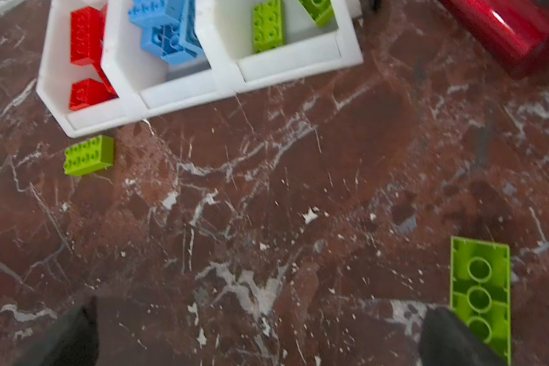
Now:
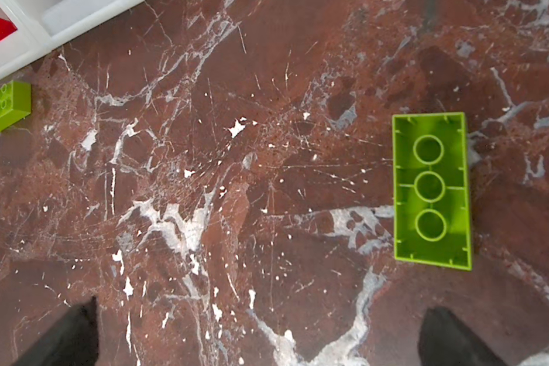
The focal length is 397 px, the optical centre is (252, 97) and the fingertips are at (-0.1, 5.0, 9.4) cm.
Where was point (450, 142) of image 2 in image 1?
[497, 266]
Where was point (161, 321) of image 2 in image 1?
out of view
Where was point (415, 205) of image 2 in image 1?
[466, 312]
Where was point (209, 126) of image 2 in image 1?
[284, 209]
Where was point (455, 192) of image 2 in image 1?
[499, 307]
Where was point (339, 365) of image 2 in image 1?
out of view
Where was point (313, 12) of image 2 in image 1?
[382, 130]
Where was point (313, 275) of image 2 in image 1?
[373, 352]
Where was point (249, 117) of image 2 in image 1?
[321, 209]
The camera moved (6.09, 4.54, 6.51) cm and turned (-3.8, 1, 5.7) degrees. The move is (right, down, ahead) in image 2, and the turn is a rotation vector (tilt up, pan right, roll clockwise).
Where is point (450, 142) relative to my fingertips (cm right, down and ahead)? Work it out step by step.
Same point in image 1: (497, 266)
Lens distortion: small, but non-square pixels can throw off triangulation
Depth by eye ~ 18.3 cm
Right of the camera = (x - centre x) * depth / focal length = (450 - 252) * 18.3 / 397 = 9.1 cm
Down from the camera = (y - centre y) * depth / focal length = (142 - 97) * 18.3 / 397 = 2.1 cm
From the fingertips = (right, down, depth) - fingertips = (9.1, 2.1, 18.3) - (-0.1, 5.0, 9.4) = (9.2, -2.9, 8.9) cm
Would closing now pinch that exact spot? no
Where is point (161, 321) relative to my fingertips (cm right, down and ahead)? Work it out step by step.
Same point in image 1: out of view, so can't triangulate
Depth by eye ~ 27.4 cm
Right of the camera ~ -6.3 cm
Down from the camera ~ 14.5 cm
From the fingertips = (right, down, depth) - fingertips = (-6.3, 14.5, 27.4) - (-0.1, 5.0, 9.4) = (-6.2, 9.5, 18.0) cm
Would closing now pinch that exact spot? no
